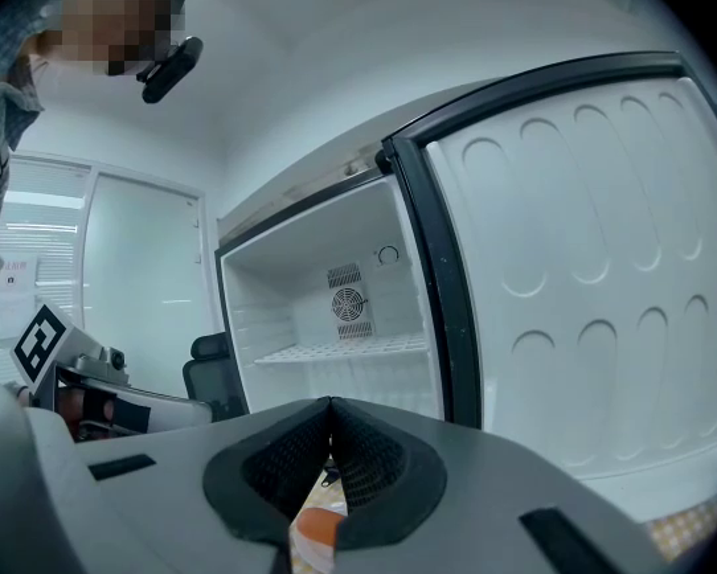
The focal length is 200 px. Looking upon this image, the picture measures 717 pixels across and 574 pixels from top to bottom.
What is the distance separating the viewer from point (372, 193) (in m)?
0.281

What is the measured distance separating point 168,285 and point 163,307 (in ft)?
0.573

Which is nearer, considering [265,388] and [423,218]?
[423,218]

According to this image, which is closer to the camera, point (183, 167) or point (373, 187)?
point (373, 187)

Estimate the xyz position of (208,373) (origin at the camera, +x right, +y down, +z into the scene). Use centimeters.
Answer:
(-91.1, 52.6, 95.4)

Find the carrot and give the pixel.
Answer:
(319, 531)

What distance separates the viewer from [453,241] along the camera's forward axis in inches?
6.87

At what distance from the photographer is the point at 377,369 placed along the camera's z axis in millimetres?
465

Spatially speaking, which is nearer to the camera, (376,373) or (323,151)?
(376,373)

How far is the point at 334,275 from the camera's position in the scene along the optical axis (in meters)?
0.509

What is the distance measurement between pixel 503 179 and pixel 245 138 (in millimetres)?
2228

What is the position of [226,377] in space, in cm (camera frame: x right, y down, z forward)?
(-79.1, 54.7, 98.3)

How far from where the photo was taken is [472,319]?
0.168m

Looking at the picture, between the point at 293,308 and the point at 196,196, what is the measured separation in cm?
169.9

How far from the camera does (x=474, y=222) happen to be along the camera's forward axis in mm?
161

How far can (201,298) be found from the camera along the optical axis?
1.329 meters

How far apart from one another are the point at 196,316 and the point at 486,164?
1786 millimetres

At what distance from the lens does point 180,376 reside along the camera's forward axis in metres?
1.005
